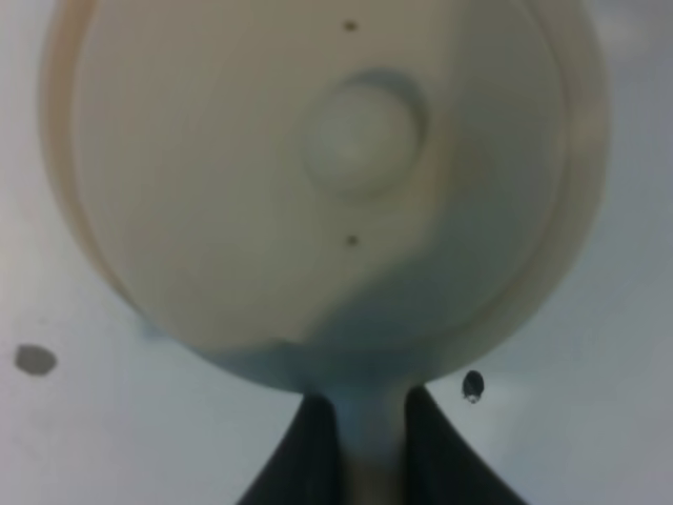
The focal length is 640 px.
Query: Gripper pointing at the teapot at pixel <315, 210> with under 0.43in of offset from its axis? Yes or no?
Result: no
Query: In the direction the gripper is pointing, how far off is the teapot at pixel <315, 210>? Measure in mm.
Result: That'd be 47mm.
